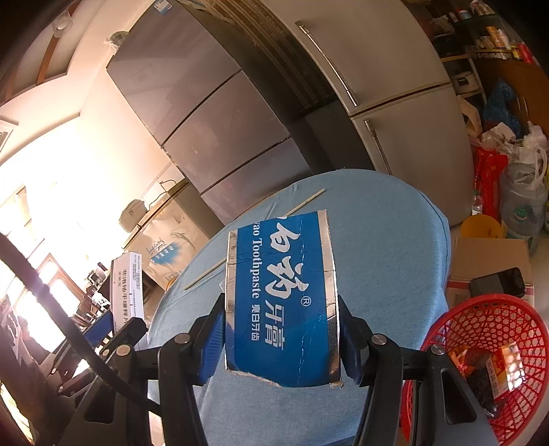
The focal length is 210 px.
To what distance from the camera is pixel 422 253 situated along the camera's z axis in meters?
0.265

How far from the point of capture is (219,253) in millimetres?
728

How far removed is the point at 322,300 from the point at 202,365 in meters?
0.060

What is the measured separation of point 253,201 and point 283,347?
3.156 ft

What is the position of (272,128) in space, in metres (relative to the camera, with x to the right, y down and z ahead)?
(-0.022, -0.449, 0.756)

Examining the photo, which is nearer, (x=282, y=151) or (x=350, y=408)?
(x=350, y=408)

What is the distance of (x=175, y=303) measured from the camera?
63.8 centimetres

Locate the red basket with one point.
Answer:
[487, 340]

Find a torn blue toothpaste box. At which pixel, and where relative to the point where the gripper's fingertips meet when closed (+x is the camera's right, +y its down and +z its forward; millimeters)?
(281, 295), offset (1, -10, -31)

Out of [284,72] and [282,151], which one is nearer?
[282,151]

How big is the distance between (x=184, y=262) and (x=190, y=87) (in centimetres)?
125.7

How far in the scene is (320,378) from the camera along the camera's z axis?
77mm

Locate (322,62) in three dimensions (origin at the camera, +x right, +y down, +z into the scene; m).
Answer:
(0.163, -0.663, 0.561)

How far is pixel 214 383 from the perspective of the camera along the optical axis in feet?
0.984

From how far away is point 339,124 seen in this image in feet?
4.086

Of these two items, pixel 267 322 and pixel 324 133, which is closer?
pixel 267 322

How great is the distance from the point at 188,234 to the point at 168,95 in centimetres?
90.2

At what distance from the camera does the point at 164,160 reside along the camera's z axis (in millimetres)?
1696

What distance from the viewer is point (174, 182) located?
5.599 ft
